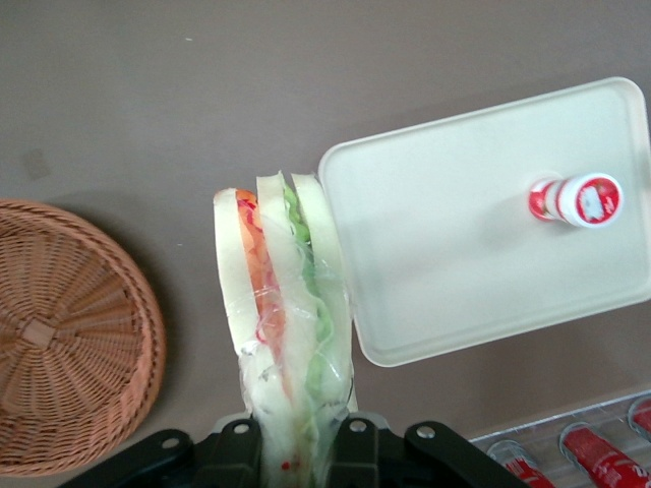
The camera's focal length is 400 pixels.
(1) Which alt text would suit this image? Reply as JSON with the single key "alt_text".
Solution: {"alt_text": "A robot gripper at a wrapped sandwich, between a wicker basket and a white tray on a grey surface"}
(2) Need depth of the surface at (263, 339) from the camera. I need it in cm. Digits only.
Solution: 13.3
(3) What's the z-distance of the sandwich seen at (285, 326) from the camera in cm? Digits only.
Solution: 13.3
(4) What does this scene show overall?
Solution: A black gripper is at the bottom of the view, with a plastic-wrapped sandwich upright between its jaws. Around it on a grey surface are a round woven basket, a pale tray with a small red-and-white container on it, and some red cans in a clear holder.
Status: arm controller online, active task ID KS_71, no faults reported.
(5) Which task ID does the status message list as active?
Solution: KS_71
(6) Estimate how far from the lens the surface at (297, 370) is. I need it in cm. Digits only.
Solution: 12.4
